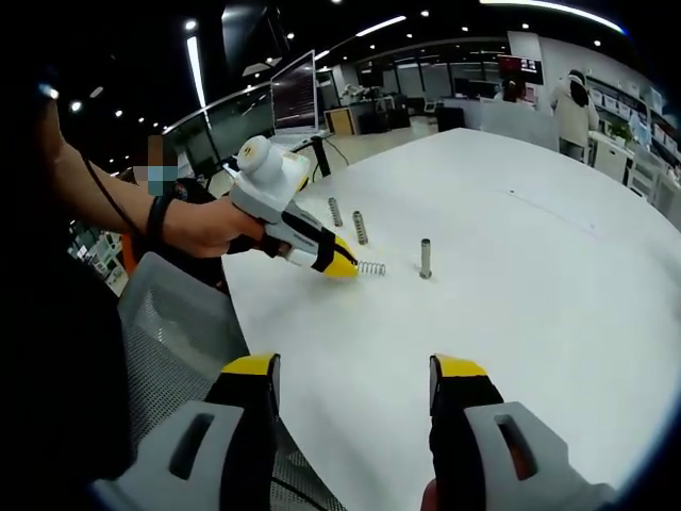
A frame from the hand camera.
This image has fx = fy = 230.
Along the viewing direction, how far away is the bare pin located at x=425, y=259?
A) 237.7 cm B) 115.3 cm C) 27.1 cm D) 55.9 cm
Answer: C
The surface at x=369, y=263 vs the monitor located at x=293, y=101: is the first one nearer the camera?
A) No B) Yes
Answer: B
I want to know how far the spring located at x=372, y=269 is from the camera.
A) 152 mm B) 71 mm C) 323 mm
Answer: C
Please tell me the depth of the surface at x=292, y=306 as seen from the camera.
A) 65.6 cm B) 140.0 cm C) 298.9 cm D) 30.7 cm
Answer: D
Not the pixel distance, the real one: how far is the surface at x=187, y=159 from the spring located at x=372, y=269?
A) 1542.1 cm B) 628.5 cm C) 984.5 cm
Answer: B
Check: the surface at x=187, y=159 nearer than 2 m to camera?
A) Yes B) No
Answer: B
